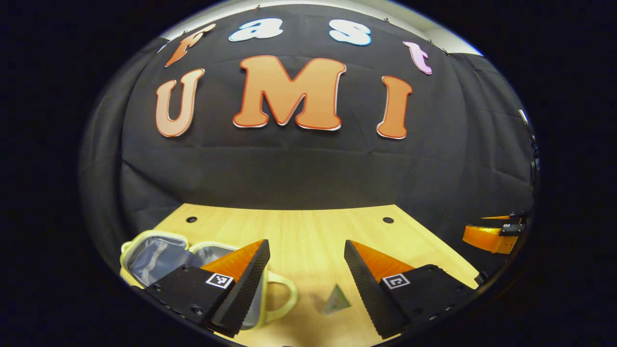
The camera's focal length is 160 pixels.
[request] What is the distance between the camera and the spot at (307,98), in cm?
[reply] Around 45.5 centimetres.
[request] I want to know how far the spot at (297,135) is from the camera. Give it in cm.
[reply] It's roughly 52.7 centimetres from the lens.
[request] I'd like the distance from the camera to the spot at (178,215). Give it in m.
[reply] I'd estimate 0.514 metres.
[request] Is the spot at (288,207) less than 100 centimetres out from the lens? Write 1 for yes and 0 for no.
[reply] 1
